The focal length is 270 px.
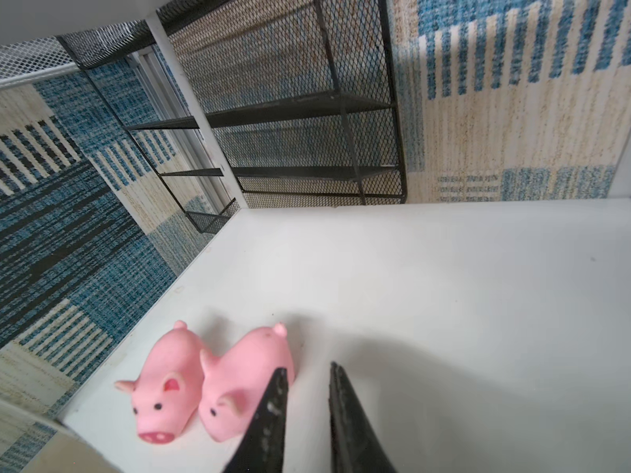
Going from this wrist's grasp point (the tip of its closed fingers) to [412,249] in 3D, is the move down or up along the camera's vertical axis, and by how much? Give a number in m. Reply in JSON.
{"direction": "up", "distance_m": 0.042}

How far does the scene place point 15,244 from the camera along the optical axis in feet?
1.128

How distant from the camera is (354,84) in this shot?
1.012 ft

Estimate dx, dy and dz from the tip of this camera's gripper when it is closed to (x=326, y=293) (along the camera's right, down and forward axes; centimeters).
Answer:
(1.0, -1.7, 6.7)

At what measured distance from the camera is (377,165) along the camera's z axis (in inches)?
13.66

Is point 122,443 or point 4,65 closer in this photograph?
point 122,443

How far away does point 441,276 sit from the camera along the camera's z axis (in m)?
0.146

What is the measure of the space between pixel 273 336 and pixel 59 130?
1.529 feet

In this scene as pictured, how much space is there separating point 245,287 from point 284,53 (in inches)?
11.89

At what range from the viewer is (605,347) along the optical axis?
0.105 m

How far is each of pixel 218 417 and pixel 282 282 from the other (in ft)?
0.281

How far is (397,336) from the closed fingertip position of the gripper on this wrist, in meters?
0.056

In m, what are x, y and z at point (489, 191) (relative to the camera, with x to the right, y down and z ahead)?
(0.214, -0.052, 0.334)

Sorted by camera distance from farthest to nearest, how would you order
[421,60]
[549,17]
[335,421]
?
1. [421,60]
2. [549,17]
3. [335,421]

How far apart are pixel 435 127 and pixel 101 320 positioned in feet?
1.866

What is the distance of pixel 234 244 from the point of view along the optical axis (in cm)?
23.5

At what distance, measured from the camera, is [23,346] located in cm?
35.9

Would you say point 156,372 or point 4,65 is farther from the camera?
point 4,65

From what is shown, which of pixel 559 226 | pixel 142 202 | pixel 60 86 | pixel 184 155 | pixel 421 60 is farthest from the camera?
pixel 184 155

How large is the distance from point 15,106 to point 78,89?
7.8cm

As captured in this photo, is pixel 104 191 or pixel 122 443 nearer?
pixel 122 443

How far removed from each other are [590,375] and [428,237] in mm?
88

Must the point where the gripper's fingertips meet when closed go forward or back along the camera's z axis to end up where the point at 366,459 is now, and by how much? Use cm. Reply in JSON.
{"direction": "back", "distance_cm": 3.5}

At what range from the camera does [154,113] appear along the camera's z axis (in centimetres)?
47.5

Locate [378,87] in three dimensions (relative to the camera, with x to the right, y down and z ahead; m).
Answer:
(0.066, -0.149, 0.284)

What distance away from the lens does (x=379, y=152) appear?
33.4 centimetres

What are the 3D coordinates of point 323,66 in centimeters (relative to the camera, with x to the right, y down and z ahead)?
(1.0, -20.0, 33.3)
